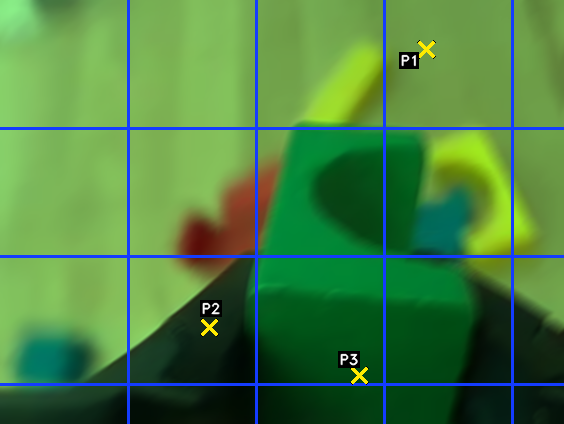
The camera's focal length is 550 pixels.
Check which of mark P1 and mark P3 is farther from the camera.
mark P1
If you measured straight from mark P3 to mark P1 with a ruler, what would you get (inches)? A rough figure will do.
12 inches
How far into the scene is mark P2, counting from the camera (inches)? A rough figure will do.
3 inches
